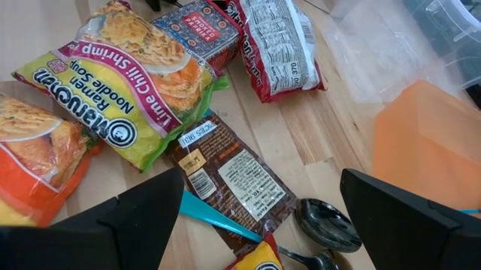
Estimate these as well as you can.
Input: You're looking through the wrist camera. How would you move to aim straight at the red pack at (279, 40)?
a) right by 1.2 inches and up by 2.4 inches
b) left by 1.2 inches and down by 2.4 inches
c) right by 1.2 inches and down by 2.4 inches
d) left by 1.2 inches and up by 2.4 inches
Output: a
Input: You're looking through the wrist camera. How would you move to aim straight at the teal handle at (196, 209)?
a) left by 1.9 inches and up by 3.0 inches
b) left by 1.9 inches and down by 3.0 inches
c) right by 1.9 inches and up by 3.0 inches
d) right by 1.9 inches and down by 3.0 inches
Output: b
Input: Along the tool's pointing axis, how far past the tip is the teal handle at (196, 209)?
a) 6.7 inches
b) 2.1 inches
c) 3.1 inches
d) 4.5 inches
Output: c
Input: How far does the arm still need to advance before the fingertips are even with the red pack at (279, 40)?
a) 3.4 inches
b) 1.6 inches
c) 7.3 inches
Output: c
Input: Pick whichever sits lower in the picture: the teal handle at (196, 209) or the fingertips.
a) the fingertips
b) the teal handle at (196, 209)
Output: b
